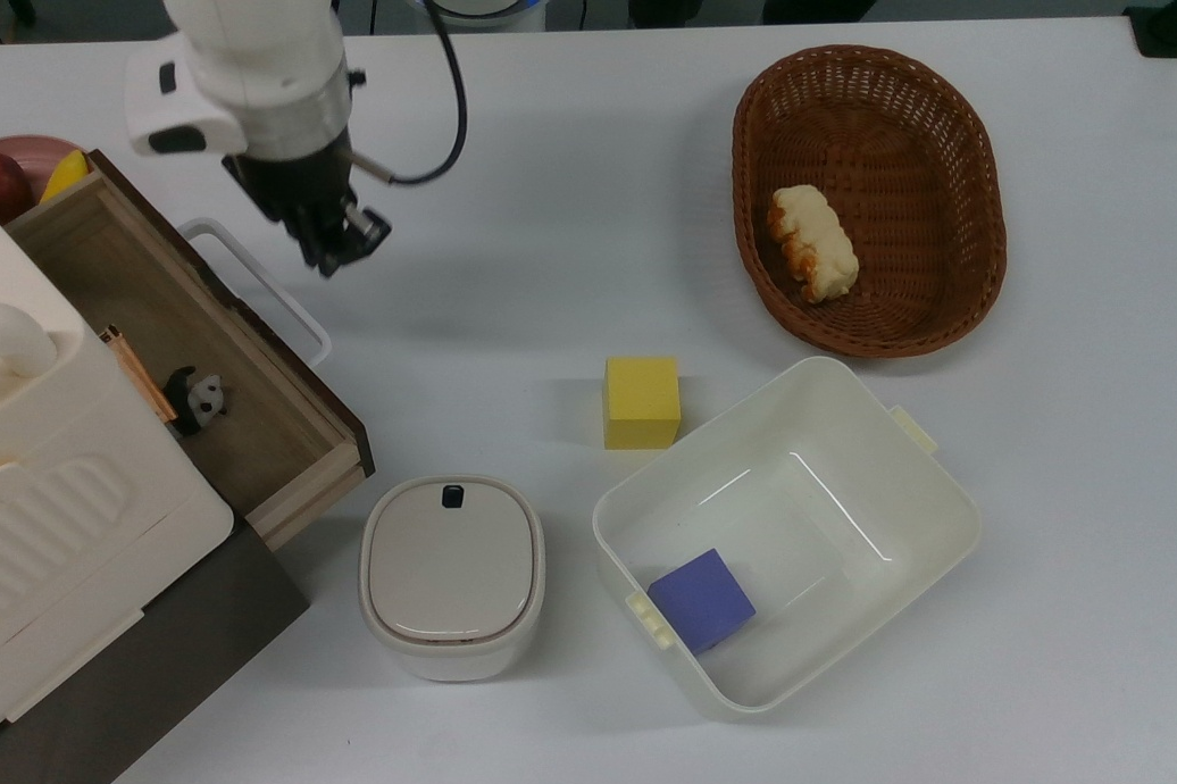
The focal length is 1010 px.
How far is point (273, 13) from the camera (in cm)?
49.6
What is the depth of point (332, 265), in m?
0.759
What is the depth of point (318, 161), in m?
0.620
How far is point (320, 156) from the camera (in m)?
0.617
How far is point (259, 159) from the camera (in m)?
0.611
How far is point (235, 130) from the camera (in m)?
0.570
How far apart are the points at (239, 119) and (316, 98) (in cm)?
4.5
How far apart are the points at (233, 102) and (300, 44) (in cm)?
5.6
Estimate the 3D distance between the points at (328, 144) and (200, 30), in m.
0.132
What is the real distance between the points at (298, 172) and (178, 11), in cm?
13.3
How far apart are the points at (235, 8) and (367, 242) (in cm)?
21.4
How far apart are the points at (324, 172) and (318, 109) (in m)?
0.063
